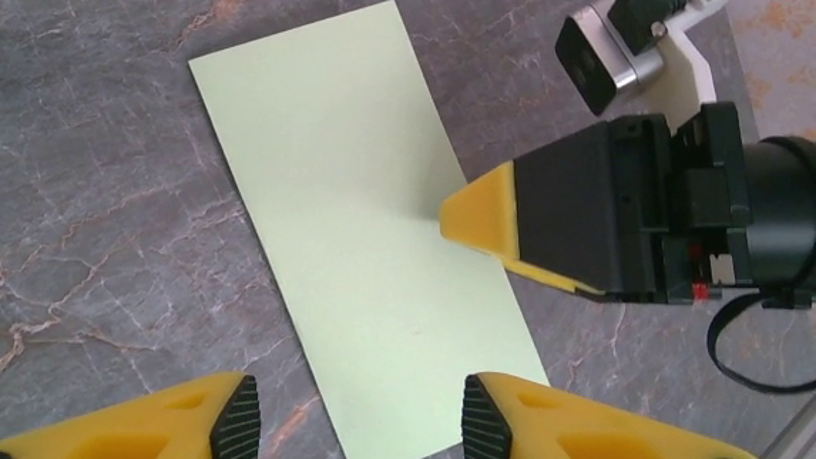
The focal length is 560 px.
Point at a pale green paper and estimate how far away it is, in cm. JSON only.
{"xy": [323, 116], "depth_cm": 26.2}
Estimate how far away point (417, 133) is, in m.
0.29
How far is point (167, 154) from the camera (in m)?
0.22
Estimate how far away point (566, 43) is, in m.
0.25
